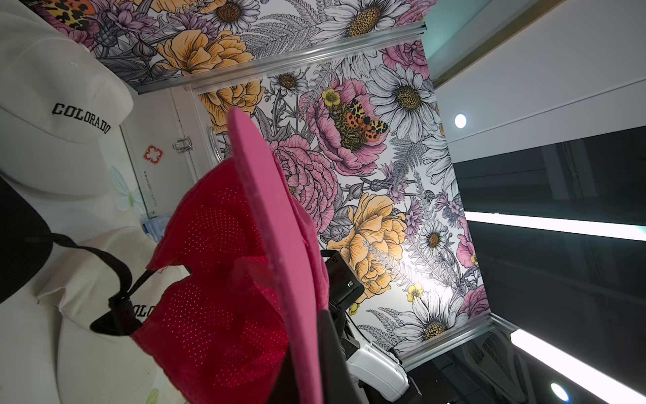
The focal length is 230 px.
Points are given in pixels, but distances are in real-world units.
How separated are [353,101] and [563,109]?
149.3cm

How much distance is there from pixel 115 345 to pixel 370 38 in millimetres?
952

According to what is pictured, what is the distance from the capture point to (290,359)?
0.07 m

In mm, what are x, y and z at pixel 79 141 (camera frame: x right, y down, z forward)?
(-353, -75, 338)

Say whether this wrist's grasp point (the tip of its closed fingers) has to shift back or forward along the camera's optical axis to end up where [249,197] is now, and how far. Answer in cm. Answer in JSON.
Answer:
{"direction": "back", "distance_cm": 2.4}

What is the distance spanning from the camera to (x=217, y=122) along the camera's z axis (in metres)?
0.71

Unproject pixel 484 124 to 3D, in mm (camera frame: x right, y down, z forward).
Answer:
(1383, -546, 1857)

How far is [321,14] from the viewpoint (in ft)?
2.00

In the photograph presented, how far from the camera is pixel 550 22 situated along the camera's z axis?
4.186ft

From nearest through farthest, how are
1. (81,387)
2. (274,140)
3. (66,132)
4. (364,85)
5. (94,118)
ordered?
(81,387) → (66,132) → (94,118) → (274,140) → (364,85)

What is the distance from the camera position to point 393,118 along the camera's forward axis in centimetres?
81.5

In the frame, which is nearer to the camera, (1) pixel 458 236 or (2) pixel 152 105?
(2) pixel 152 105

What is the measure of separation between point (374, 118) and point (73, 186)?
771 millimetres

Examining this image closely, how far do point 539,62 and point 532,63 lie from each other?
3.7 centimetres

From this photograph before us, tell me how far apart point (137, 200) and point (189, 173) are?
0.366 ft

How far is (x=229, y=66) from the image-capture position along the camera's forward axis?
27.15 inches

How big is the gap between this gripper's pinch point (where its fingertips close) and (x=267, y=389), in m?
0.08

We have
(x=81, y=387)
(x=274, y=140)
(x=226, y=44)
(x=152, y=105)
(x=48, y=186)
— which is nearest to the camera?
(x=81, y=387)

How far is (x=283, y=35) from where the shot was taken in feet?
2.10

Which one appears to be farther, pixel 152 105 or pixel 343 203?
pixel 343 203

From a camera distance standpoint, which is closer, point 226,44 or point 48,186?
point 48,186

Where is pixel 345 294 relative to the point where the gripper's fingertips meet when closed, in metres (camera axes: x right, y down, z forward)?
(0.043, 0.088, 0.243)

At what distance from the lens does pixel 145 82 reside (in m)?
0.64

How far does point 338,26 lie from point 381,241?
660 mm

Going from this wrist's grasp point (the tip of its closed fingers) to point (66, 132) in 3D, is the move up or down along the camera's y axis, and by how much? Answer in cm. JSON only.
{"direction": "up", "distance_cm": 13.1}

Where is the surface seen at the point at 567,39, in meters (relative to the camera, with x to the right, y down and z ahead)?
(1.380, -0.797, 1.237)

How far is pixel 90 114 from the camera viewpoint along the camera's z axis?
1.085 ft
